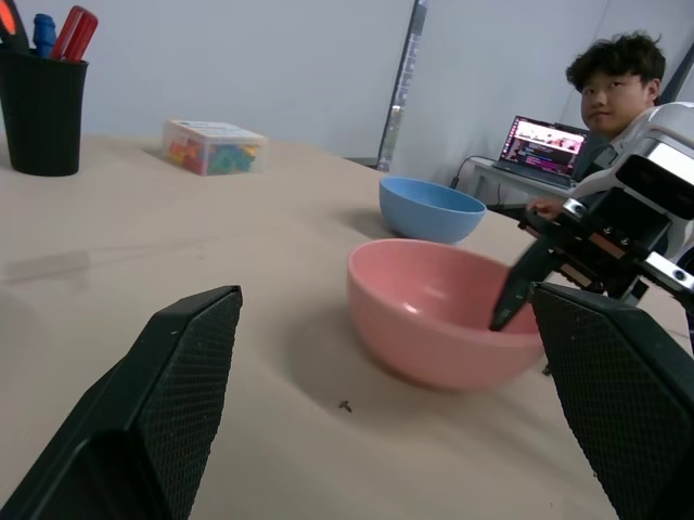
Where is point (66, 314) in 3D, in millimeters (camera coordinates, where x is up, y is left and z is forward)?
(-32, 172, 259)

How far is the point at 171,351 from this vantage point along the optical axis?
0.07 metres

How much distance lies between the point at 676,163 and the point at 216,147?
518 mm

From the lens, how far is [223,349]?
91mm

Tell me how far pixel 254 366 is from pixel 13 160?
0.41 metres

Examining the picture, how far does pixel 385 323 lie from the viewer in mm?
222

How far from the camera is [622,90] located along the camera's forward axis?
103.0 cm

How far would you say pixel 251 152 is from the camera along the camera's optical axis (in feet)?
2.08

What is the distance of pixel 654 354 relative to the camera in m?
0.06

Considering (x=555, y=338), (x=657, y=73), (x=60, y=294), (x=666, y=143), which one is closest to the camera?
(x=555, y=338)

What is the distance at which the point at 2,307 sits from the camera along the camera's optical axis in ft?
0.83

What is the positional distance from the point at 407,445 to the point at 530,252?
12.0 cm

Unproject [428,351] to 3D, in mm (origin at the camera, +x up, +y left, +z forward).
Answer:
(-44, -40, 213)

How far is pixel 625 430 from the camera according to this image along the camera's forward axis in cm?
6.8

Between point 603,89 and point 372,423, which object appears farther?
point 603,89

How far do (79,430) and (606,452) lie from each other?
0.08m

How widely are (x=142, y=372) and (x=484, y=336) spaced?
0.554 ft

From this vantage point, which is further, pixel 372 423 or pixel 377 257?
pixel 377 257

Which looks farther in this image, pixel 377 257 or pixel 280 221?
pixel 280 221

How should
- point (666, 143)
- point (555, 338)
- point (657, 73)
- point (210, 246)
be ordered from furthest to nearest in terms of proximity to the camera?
point (657, 73)
point (210, 246)
point (666, 143)
point (555, 338)

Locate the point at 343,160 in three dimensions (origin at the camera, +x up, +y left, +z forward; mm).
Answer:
(210, 9, 880)

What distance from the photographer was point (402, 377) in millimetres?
263

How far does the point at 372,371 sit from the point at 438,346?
68mm
